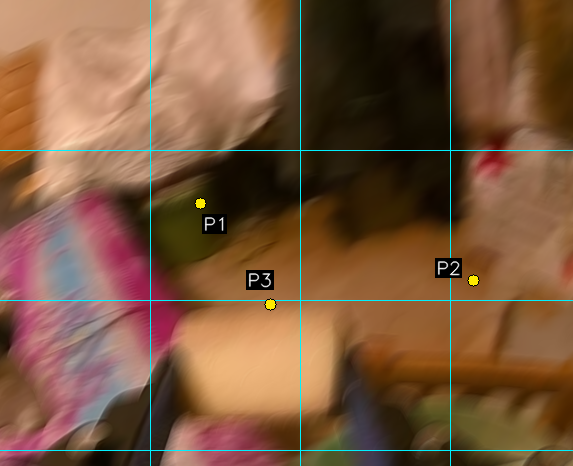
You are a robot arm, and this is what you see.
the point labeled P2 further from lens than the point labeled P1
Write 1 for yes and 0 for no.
0

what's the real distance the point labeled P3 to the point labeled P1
46.5 cm

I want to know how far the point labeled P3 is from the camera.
131.8 cm

